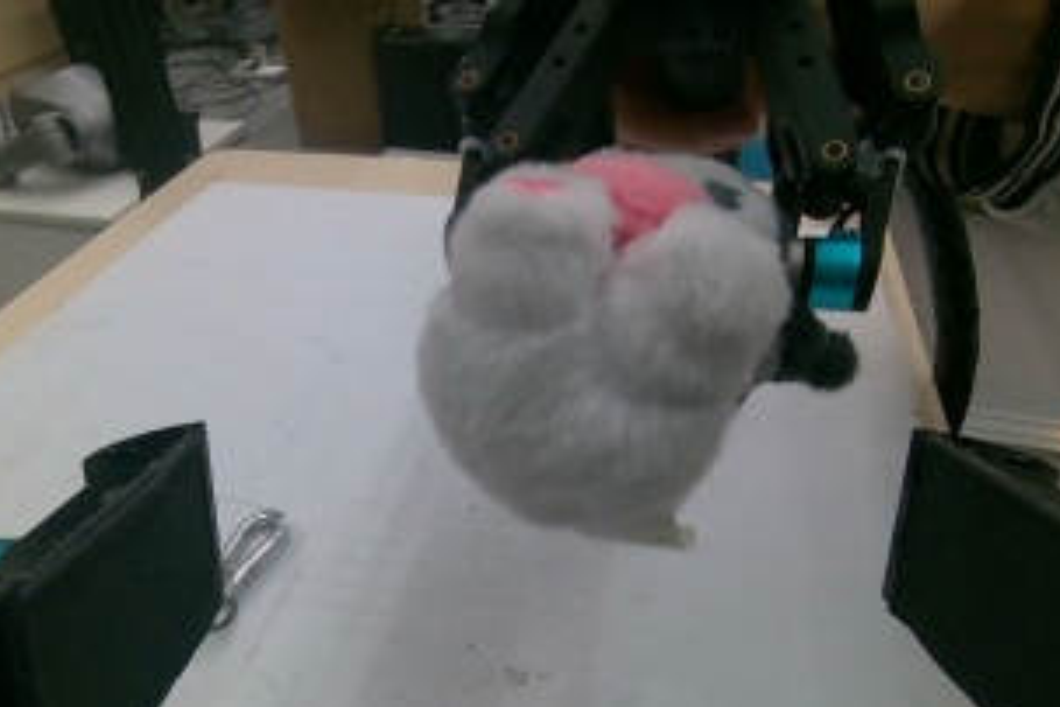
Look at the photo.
Planning a pinch grasp: is the plush toy narrower than the 20 mm finger gap?
no
Can you tell me which is farther away, the small metal clip at (260, 533) or the plush toy?
the small metal clip
